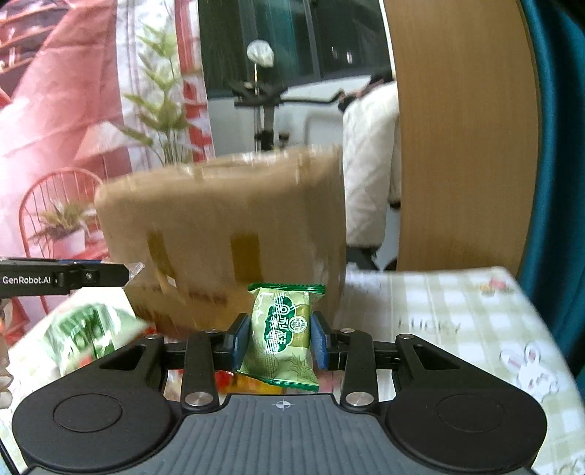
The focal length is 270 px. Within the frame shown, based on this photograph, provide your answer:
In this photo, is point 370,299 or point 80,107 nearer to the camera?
point 370,299

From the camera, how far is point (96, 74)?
0.729m

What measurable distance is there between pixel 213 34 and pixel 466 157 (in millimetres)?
1891

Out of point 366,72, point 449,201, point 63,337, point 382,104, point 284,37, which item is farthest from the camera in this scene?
point 284,37

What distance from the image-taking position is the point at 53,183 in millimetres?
753

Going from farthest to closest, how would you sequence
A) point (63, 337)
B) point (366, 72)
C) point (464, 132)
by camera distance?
1. point (366, 72)
2. point (464, 132)
3. point (63, 337)

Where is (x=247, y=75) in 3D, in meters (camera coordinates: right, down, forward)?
(-0.249, -1.291, 1.652)

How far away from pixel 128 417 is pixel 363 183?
842 mm

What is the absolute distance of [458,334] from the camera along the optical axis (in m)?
0.319

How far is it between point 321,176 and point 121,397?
0.763 ft

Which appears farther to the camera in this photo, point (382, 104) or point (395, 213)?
point (395, 213)

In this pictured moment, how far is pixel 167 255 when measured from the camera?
292 millimetres

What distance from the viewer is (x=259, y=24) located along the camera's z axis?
4.873 ft

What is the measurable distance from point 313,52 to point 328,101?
0.513 meters

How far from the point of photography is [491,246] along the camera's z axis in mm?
479

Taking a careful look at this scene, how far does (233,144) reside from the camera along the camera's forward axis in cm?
160.1

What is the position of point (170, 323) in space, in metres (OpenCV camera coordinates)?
(-0.161, 0.100, 0.364)

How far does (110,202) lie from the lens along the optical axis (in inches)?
11.46

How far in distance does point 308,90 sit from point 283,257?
147.4 centimetres

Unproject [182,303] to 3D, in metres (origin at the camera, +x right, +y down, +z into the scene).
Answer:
(-0.125, 0.062, 0.325)

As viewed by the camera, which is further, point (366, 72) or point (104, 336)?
point (366, 72)

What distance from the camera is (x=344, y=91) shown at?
3.957 feet

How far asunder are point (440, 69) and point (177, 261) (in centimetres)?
58.9
